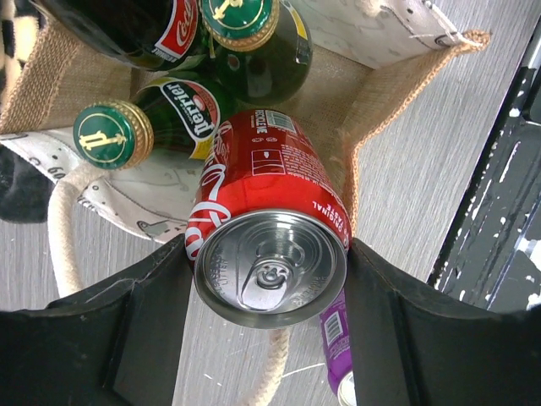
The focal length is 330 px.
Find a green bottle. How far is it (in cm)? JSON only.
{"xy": [264, 55], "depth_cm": 16.7}
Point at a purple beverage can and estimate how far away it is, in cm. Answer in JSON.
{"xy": [333, 319], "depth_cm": 29.6}
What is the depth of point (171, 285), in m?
0.110
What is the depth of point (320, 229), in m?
0.110
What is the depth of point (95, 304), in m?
0.071
